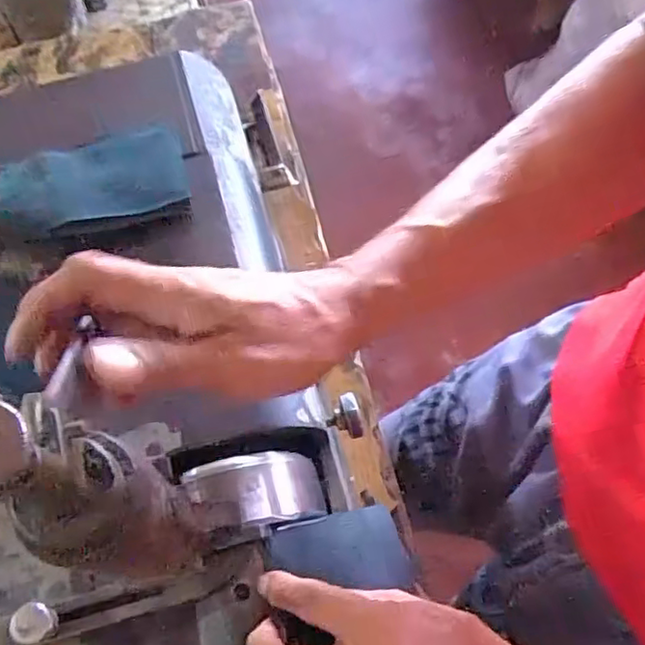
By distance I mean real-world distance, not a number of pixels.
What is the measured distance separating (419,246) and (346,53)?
64.19 inches

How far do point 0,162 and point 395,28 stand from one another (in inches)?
61.39

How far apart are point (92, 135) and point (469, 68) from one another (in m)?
1.605

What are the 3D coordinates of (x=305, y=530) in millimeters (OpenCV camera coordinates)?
(-10, 123, 363)

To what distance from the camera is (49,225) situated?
428 mm

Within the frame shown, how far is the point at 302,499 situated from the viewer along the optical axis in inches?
14.78

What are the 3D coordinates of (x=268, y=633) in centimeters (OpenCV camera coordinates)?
(-2.7, 15.4, 30.1)

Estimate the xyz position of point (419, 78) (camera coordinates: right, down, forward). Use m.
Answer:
(0.271, -0.679, 1.779)

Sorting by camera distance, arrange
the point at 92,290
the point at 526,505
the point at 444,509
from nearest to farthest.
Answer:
the point at 92,290 → the point at 526,505 → the point at 444,509

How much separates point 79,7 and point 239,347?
0.757 metres

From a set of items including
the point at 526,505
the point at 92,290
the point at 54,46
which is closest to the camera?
the point at 92,290

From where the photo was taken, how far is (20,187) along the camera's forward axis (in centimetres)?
45.3

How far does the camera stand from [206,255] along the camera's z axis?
17.12 inches

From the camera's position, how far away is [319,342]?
0.270m

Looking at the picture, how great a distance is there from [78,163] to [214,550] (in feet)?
0.955

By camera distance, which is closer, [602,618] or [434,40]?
[602,618]

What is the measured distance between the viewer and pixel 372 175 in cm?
169.0

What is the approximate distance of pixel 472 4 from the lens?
183.9 cm

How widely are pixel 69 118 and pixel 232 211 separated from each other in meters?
0.149

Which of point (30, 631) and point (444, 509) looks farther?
point (444, 509)

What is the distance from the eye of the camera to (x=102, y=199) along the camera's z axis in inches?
16.97

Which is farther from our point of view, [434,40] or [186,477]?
[434,40]

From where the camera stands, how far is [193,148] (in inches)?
18.55
